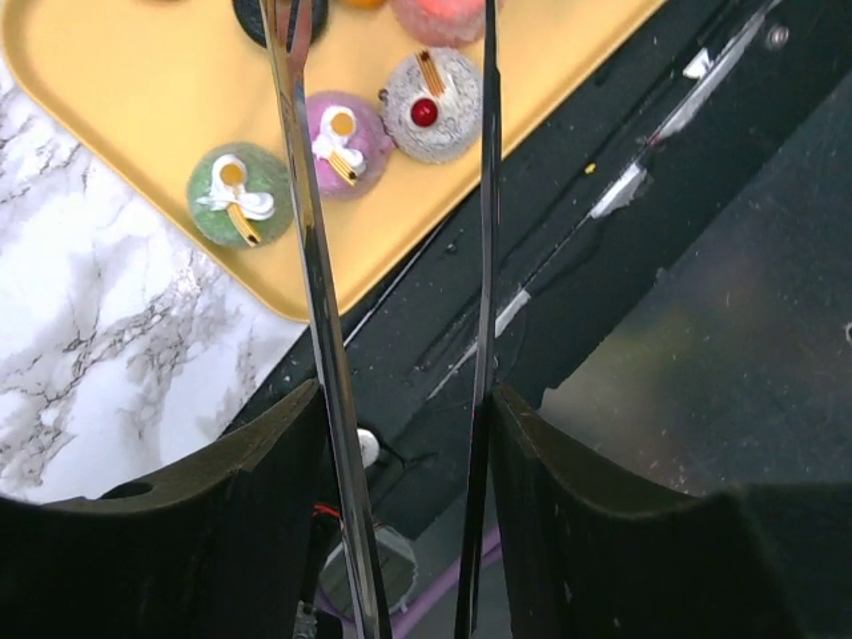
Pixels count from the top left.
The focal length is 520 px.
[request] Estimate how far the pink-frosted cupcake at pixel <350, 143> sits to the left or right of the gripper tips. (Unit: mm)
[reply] 32mm left
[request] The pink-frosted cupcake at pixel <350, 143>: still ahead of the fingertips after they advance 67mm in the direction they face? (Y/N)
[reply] Y
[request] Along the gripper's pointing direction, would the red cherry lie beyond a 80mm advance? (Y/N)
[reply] Y
